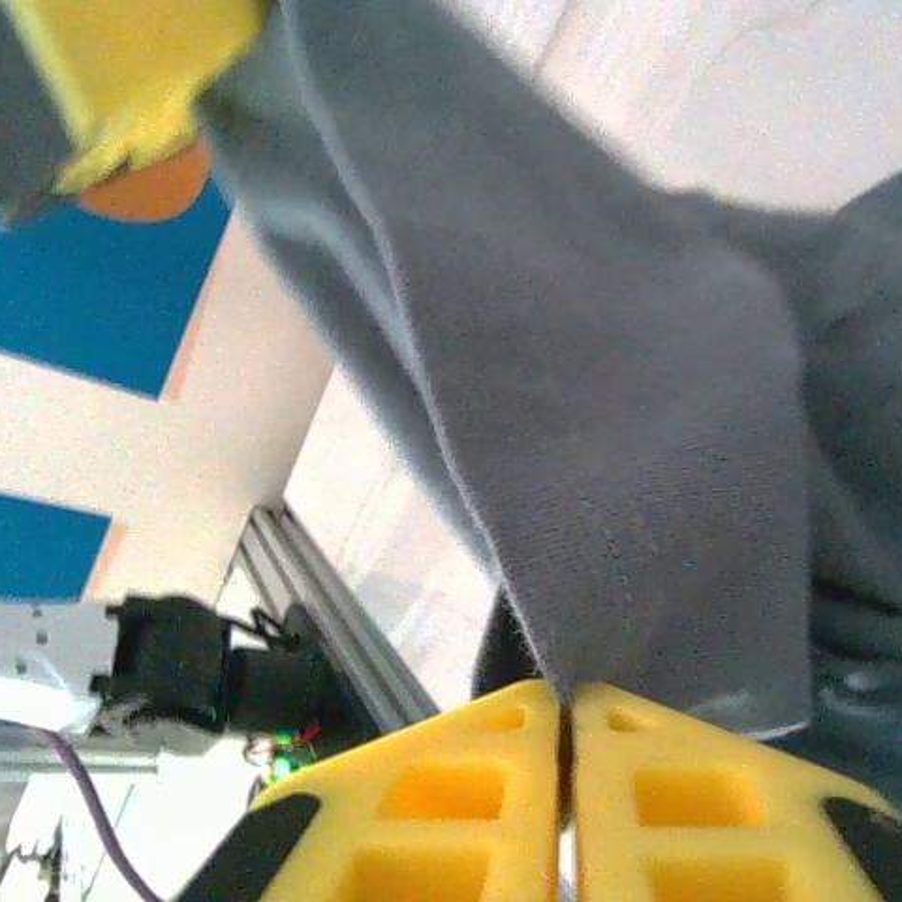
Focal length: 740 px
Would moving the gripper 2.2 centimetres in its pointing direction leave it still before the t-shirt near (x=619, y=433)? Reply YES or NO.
YES
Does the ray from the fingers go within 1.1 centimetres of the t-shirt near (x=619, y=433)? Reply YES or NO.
NO
